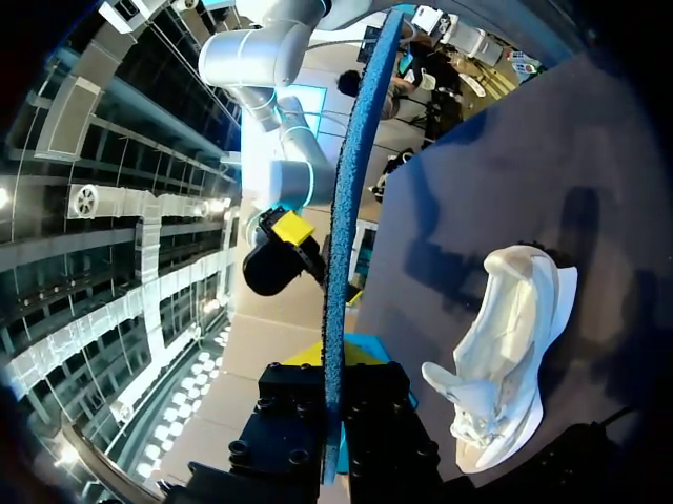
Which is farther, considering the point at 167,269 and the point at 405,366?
the point at 167,269

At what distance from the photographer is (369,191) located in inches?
82.13

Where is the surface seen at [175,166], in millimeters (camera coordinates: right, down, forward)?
(-4083, -2330, 4265)

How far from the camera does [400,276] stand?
65.6 centimetres

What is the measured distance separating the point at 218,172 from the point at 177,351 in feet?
18.840

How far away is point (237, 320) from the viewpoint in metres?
2.553

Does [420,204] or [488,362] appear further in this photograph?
[420,204]

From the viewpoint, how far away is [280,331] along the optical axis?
260.7 centimetres

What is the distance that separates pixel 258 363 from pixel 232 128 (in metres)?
6.825

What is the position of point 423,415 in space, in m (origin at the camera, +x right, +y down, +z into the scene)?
(0.182, 0.326, 0.346)

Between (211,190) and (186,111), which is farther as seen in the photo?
(211,190)

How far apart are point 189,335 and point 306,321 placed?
554.9 cm

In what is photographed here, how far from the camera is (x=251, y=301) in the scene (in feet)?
8.491

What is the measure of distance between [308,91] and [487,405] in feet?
6.047

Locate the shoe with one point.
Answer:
(504, 356)

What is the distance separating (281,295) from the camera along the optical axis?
2573mm

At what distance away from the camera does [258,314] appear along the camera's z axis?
8.661 feet

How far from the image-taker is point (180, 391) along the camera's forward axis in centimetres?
429.5

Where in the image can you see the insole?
[353,210]
